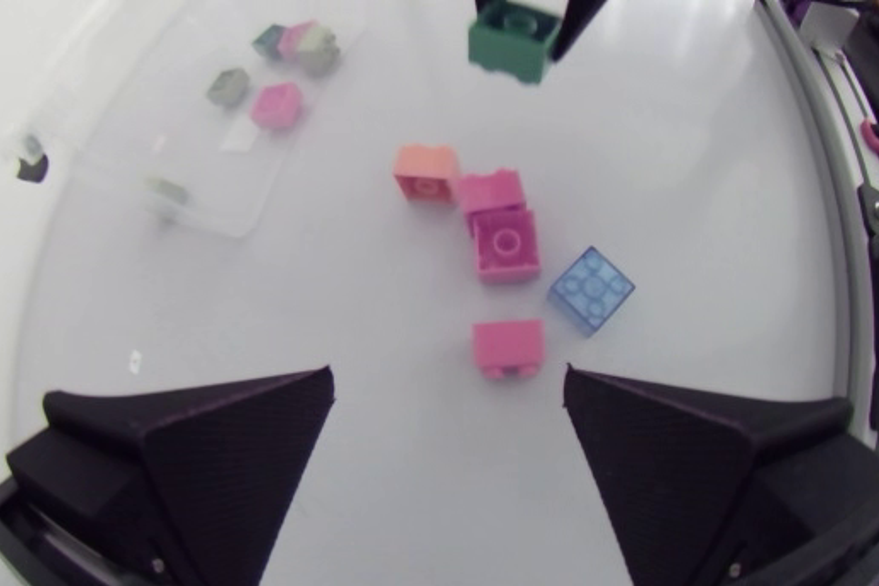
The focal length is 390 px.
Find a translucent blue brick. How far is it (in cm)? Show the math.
Position in the image: (590, 290)
Edges: (567, 269), (613, 313)
Span in the image = sqrt((613 - 567)^2 + (313 - 269)^2) = 64 px
Physical span: about 3.1 cm
Depth = focal length * physical span / span in the image = 390 * 3.1 / 64 = 18.9 cm
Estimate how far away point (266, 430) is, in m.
0.07
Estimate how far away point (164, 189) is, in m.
0.26
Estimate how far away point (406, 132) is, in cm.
24.7
